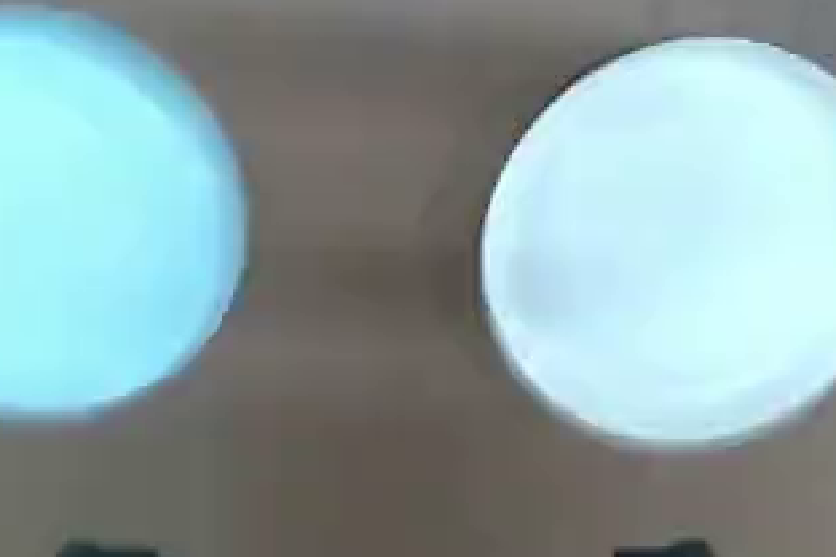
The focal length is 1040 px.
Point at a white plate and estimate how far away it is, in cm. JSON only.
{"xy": [689, 242], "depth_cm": 46.2}
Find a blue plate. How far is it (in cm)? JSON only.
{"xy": [28, 207], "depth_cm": 41.4}
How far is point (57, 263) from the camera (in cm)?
42.6
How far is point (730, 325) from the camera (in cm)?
47.3
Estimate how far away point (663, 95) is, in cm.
44.0
